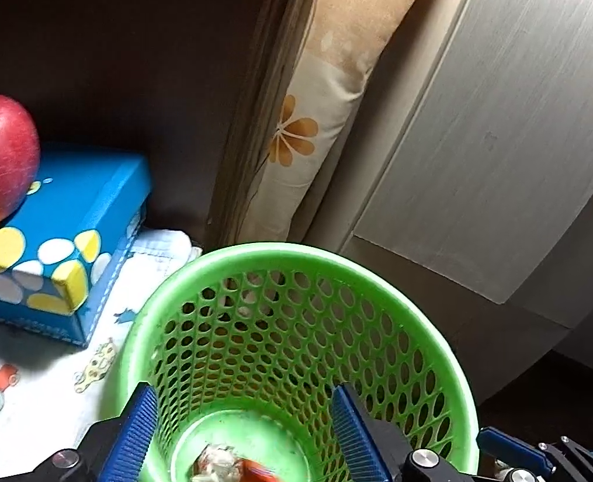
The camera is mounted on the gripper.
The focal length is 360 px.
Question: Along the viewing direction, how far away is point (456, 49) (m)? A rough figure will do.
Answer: 0.41 m.

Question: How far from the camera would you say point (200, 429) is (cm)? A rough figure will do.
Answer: 38 cm.

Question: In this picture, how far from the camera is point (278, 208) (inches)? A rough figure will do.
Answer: 27 in.

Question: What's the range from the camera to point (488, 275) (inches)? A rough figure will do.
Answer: 24 in.

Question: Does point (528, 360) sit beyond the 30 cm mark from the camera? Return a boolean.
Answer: True

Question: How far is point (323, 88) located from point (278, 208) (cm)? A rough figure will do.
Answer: 25 cm.

